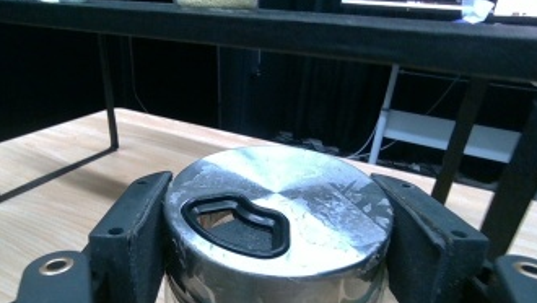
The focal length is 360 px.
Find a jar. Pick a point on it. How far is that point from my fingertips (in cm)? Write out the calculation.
Where the fingertips would meet: at (266, 193), depth ≈ 11.2 cm
Jar: at (279, 215), depth ≈ 7.9 cm
Forward = object depth - fingertip depth = 7.9 - 11.2 = -3.3 cm
Right of the fingertips ≈ 0.0 cm
Down from the fingertips ≈ 0.3 cm
Distance = √(forward² + right² + down²) = √((-3.3)² + 0.0² + 0.3²) = 3.3 cm
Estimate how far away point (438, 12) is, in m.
1.54
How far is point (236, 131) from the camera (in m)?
1.73
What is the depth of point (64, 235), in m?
0.36
